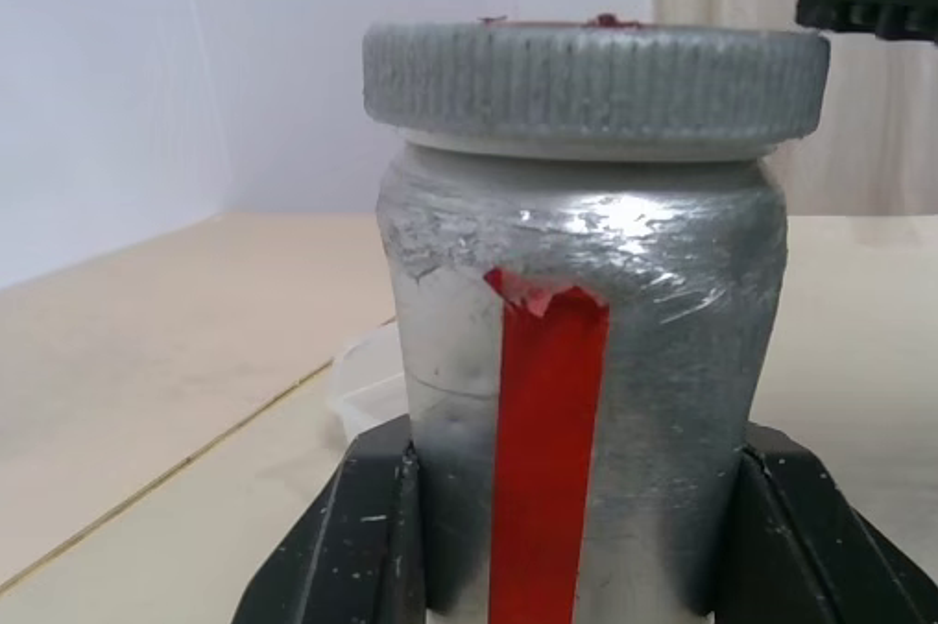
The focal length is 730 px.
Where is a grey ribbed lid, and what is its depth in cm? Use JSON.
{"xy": [645, 85], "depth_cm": 5.8}
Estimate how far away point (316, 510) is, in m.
0.074
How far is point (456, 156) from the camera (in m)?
0.066
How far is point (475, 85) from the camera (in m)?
0.060
